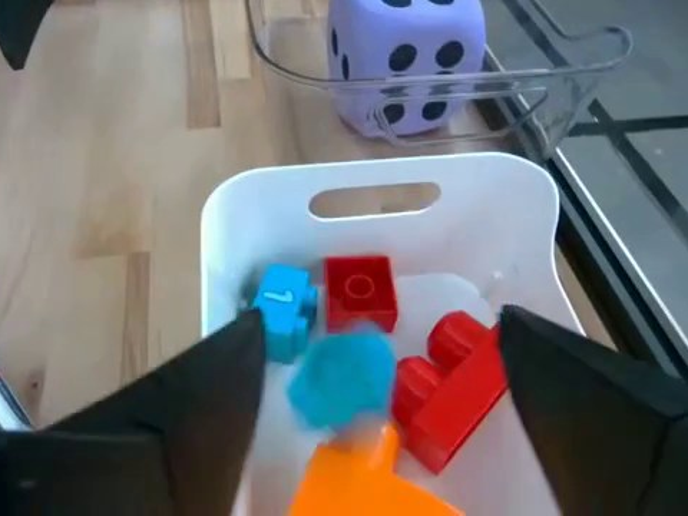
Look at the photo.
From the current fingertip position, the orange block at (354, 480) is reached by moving 0.3 inches to the left, 2.8 inches down and 1.0 inches forward.
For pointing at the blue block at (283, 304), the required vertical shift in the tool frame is down.
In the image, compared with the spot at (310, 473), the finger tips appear higher.
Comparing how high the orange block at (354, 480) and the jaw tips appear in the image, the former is lower.
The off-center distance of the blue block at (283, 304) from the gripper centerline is 1.5 inches to the left.
